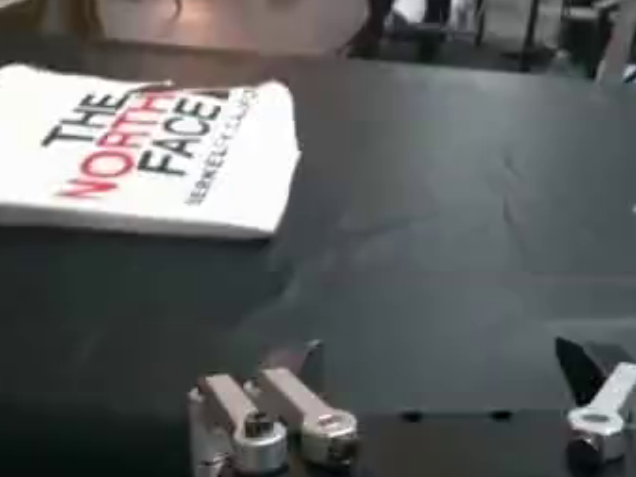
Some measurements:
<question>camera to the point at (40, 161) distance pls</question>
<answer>Approx. 18.6 inches.</answer>
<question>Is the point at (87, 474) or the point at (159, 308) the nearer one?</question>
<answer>The point at (87, 474).</answer>
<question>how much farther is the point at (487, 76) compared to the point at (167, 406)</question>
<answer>Approx. 17.2 inches.</answer>
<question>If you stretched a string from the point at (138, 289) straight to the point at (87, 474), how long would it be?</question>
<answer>Approx. 4.7 inches.</answer>
